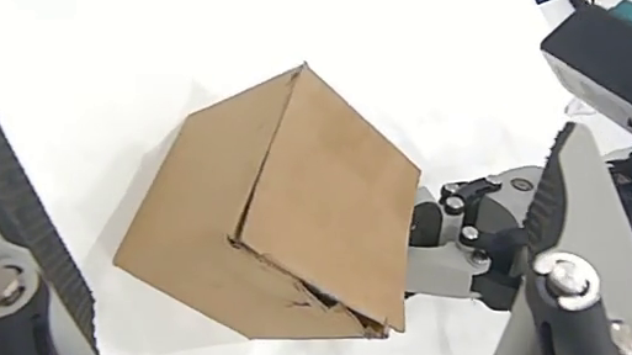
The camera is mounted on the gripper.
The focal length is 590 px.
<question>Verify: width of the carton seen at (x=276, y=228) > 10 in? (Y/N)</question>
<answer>N.</answer>
